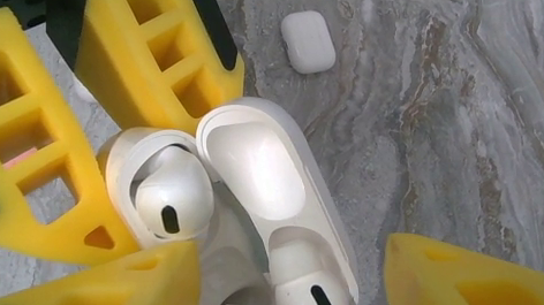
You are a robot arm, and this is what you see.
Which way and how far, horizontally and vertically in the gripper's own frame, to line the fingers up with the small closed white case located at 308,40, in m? right by 0.020 / down by 0.067
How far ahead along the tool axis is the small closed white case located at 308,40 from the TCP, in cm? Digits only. 32.3
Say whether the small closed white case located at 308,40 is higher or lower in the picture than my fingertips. higher
